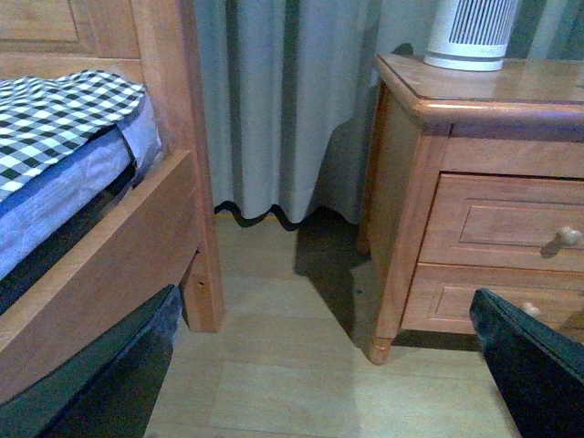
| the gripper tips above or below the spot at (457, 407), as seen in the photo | above |
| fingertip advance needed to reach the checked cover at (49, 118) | 0.253 metres |
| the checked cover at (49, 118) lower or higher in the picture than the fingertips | higher |
